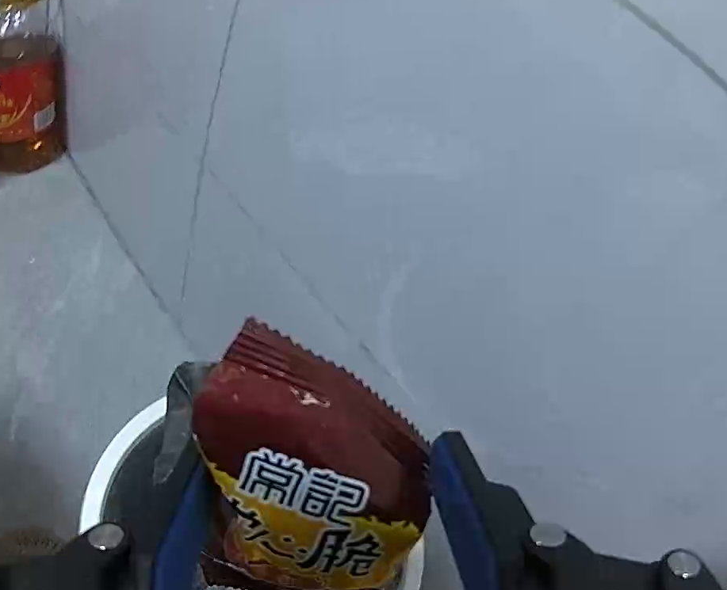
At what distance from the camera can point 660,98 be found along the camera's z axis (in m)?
0.159

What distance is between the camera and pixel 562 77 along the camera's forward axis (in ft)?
0.611

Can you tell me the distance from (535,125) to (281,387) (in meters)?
0.174

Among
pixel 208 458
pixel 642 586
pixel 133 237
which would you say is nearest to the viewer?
pixel 642 586

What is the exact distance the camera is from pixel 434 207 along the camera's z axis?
269 millimetres

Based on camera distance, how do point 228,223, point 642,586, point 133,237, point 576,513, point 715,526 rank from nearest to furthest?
point 642,586
point 715,526
point 576,513
point 228,223
point 133,237

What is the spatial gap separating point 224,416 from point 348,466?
1.12 inches

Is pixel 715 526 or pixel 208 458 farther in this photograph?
pixel 715 526

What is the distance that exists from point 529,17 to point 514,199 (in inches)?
3.56

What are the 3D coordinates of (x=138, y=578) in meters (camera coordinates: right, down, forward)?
(-0.036, 0.046, 0.062)

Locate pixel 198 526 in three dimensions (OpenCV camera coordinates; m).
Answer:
(-0.035, 0.050, 0.092)

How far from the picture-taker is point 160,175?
1.674 ft

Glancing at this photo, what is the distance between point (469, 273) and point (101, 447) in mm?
484

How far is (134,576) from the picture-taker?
63 mm

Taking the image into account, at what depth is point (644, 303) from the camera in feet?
0.656

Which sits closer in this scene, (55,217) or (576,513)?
(576,513)

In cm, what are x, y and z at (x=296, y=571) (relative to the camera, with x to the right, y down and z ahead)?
(-1.6, 7.0, 10.9)

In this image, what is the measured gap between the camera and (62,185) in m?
0.729

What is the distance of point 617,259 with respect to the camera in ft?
0.665

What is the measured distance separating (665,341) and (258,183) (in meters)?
0.311

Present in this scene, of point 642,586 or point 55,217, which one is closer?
point 642,586

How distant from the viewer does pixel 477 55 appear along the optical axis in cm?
20.9

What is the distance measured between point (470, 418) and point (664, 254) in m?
0.175
